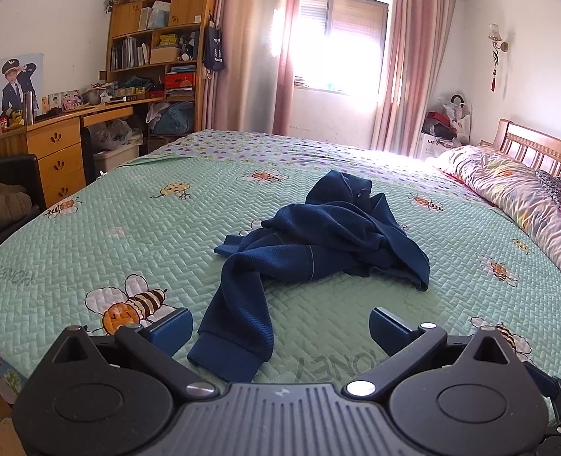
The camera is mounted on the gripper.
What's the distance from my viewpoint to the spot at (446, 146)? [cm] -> approximately 201.4 cm
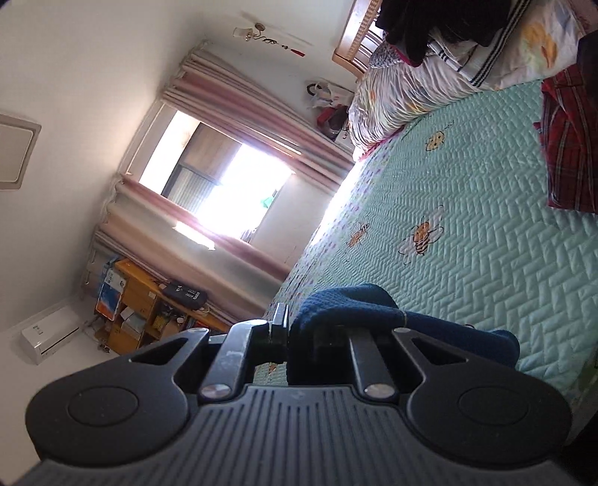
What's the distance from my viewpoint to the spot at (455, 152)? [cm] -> approximately 51.0 cm
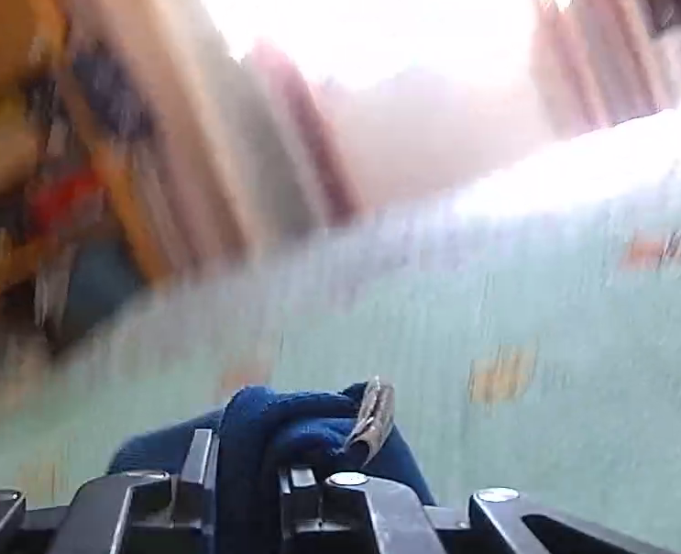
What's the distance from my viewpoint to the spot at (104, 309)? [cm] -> approximately 235.5 cm
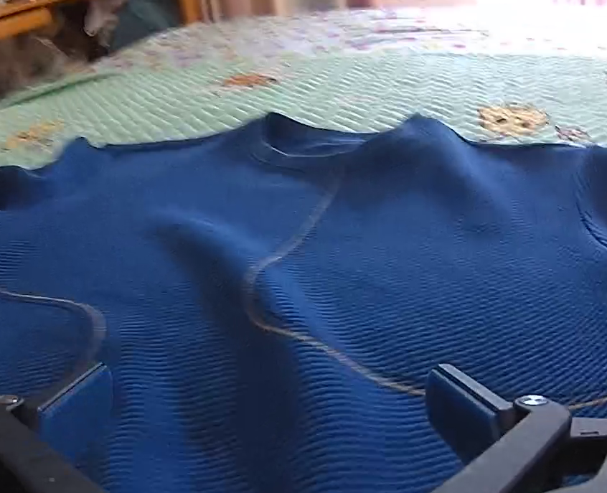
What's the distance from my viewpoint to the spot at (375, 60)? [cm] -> approximately 76.4 cm
